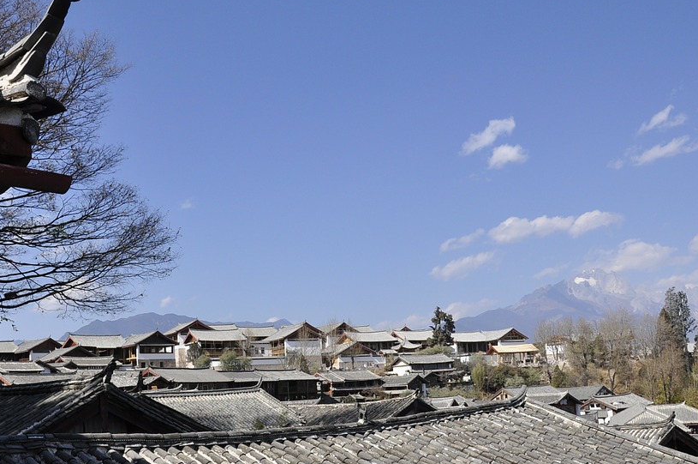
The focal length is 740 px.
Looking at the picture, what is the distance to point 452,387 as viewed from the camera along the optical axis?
73675mm

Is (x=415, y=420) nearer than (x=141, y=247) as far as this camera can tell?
Yes

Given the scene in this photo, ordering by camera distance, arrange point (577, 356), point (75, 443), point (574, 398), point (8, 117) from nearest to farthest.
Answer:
point (8, 117), point (75, 443), point (574, 398), point (577, 356)

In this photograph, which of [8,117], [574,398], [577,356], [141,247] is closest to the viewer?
[8,117]

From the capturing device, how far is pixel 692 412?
1704 inches

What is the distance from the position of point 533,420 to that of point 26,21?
14.5 m

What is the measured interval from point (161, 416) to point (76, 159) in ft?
24.3

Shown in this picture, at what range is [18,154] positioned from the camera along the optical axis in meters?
3.43

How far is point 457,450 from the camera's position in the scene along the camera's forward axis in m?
10.8

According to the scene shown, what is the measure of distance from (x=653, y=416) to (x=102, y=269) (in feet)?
109

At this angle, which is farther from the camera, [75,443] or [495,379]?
[495,379]

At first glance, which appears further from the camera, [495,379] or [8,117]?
[495,379]

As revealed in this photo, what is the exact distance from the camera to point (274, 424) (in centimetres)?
3020

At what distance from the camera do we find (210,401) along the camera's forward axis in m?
31.8

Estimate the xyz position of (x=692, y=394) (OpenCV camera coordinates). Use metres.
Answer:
(23.88, 11.38, 54.34)

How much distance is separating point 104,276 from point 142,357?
62458mm

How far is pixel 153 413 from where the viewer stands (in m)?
13.2

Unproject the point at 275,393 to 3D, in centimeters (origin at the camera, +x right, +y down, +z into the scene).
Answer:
(-587, 1276, 5808)

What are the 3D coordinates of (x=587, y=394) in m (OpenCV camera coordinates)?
(17.88, 12.31, 57.73)

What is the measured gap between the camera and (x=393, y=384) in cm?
6591

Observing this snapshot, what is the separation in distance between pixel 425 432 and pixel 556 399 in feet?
150

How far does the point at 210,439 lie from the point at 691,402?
2026 inches

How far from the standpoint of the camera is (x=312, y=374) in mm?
64450
